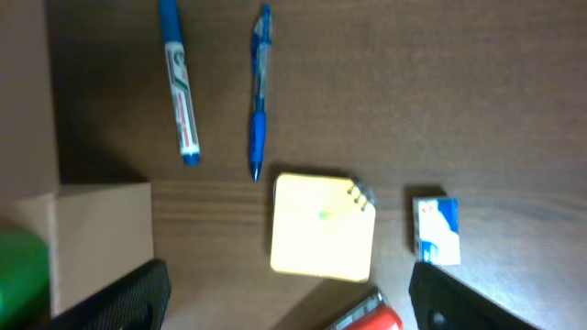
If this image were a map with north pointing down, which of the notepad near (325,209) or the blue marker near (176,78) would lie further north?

the notepad

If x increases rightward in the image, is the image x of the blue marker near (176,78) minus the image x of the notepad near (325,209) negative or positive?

negative

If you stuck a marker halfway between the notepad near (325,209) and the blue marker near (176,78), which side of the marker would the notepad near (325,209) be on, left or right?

right

